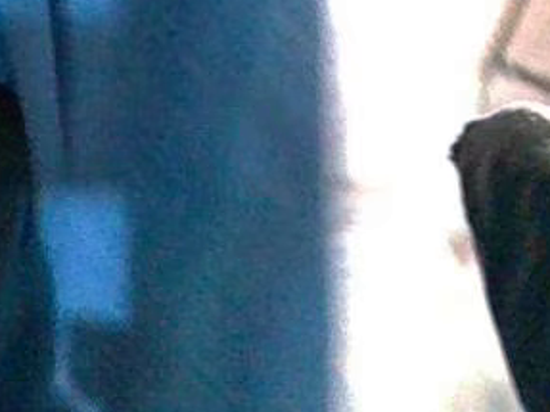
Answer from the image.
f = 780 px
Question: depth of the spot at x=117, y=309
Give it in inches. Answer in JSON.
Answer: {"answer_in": 4.1}

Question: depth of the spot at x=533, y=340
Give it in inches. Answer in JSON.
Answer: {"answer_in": 3.4}

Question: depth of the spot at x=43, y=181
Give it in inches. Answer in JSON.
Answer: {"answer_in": 3.8}

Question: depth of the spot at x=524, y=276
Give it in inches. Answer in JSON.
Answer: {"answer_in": 3.4}

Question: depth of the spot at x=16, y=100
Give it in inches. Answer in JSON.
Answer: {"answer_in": 3.5}

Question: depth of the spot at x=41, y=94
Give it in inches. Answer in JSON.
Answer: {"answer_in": 3.6}

